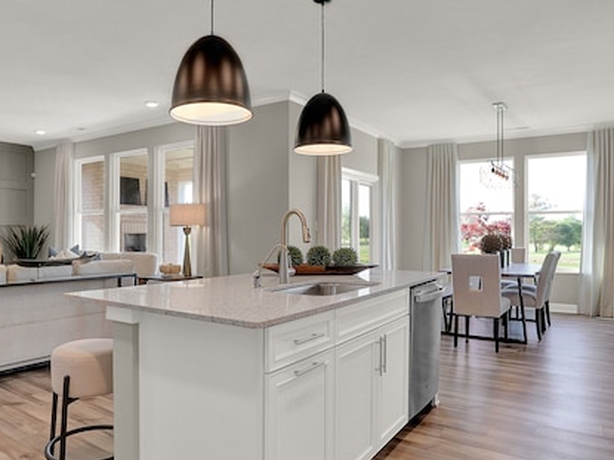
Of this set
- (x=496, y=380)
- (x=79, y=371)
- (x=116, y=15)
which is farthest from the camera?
(x=496, y=380)

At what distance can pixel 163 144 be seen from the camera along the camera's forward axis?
22.7 feet

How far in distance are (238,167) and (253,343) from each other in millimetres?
4421

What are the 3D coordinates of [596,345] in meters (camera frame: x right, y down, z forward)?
(2.94, 1.18, 5.49)

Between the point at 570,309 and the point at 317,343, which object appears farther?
the point at 570,309

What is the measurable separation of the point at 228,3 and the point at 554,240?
6.45m

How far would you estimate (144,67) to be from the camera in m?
4.59

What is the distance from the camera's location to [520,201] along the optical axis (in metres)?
8.12

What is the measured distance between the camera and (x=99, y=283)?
4.52 m

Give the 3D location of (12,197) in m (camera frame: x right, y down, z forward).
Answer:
(-4.99, -0.55, 8.24)

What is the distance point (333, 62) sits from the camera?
4.60 metres

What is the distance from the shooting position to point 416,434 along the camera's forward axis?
3054mm

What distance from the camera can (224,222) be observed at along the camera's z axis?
6.04 metres

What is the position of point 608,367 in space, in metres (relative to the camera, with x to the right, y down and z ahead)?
(2.57, 1.18, 4.62)

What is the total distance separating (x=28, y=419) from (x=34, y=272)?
1293 mm

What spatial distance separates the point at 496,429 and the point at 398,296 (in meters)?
1.07

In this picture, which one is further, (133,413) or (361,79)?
(361,79)

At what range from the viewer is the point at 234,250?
6.00m

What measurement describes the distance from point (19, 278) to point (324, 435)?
2.91m

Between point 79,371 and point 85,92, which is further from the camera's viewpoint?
point 85,92

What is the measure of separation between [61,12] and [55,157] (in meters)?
5.35

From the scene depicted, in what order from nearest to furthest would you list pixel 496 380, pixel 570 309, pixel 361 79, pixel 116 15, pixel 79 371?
pixel 79 371 → pixel 116 15 → pixel 496 380 → pixel 361 79 → pixel 570 309

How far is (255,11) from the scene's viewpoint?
349cm
